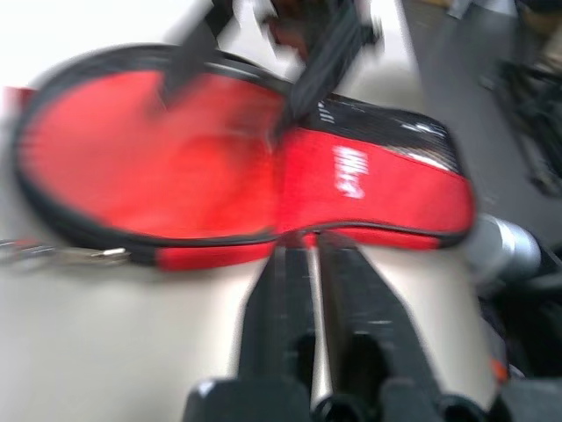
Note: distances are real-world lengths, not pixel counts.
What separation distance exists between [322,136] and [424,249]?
92mm

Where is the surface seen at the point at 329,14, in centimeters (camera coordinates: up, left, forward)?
(9.6, -2.4, 16.5)

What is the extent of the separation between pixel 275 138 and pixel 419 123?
0.12 metres

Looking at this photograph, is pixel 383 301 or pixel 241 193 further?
pixel 241 193

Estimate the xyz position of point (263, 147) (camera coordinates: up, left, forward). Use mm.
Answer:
(37, 10, 198)

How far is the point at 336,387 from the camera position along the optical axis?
70 millimetres

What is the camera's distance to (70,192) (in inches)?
6.35

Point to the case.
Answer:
[219,168]

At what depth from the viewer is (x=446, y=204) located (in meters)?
0.21

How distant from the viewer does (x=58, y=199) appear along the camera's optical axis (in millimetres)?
158

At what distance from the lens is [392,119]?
0.24 metres

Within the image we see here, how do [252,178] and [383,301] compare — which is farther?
[252,178]

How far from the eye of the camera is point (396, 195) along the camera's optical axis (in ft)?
0.68

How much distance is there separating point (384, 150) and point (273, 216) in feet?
0.32

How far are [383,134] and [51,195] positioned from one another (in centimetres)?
19.7

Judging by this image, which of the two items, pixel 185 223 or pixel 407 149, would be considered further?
pixel 407 149

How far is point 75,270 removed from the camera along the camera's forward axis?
0.16 m

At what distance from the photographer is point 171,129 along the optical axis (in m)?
0.19
